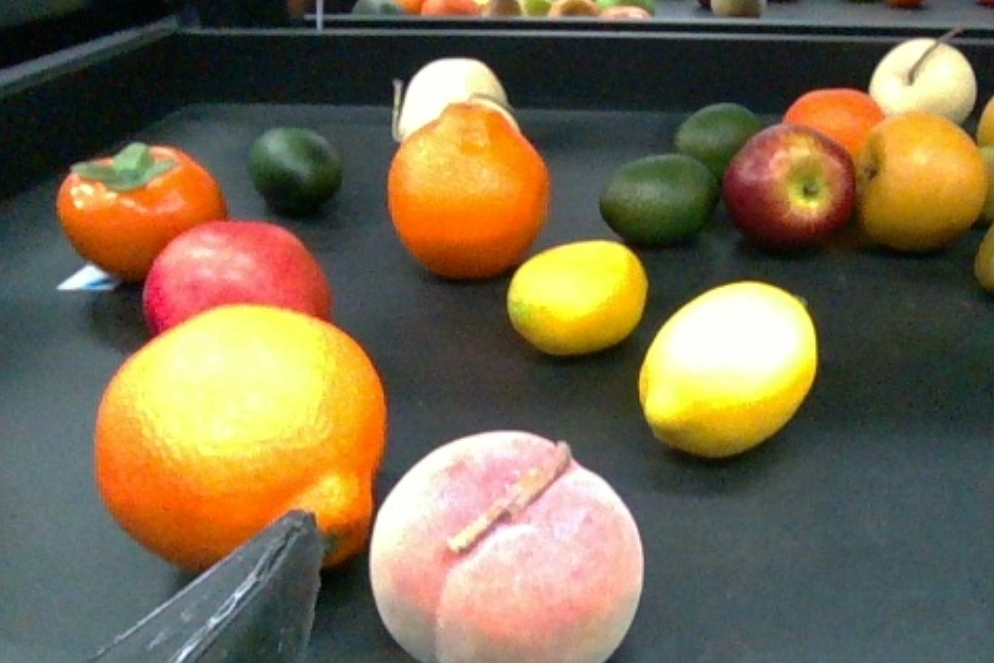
(1) For a two-finger grasp, how wide is the smaller lemon at 577,296?
(A) 4.2cm (B) 7.7cm
Solution: B
(2) Does the larger lemon at 728,368 stretch wider than 6cm?
(A) Yes (B) No
Solution: A
(3) Hey, which is nearer the camera, the red apple at 789,185 or the peach at 506,557?
(A) the peach (B) the red apple
Solution: A
(4) Could you check which is nearer to the camera, the smaller lemon at 577,296 or the larger lemon at 728,368?
(A) the larger lemon (B) the smaller lemon
Solution: A
